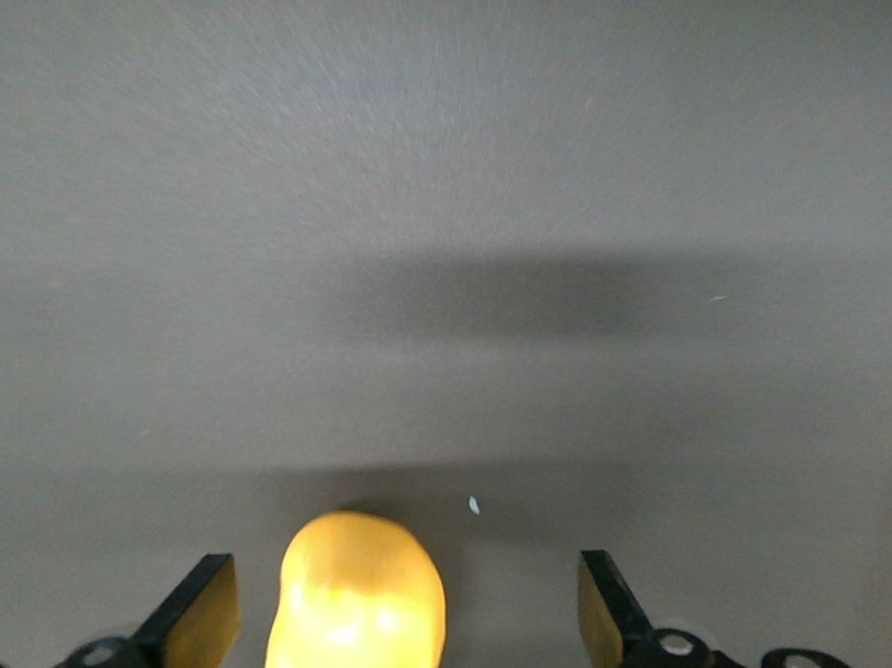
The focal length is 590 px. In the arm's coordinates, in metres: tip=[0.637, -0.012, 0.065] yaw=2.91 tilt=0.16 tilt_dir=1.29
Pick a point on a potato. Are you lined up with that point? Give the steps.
Potato: at (356, 624)
Where the gripper would land: (420, 484)
Offset right in the picture: about -0.018 m
Offset up in the picture: about -0.022 m
Picture right, in the arm's axes = (cos(yaw), sin(yaw)) = (cos(2.91), sin(2.91)) = (-0.973, 0.230)
Picture up, in the arm's axes = (-sin(yaw), cos(yaw)) = (-0.230, -0.973)
Move = offset right * picture right + offset up * picture up = -0.018 * (-0.973, 0.230) + (-0.022) * (-0.230, -0.973) = (0.023, 0.017) m
Target = tip + move = (0.637, -0.012) + (0.023, 0.017) = (0.660, 0.005) m
Distance to move = sqrt(0.023^2 + 0.017^2) = 0.029 m
Lined up (within 0.02 m)? 0.029 >= 0.02, so no
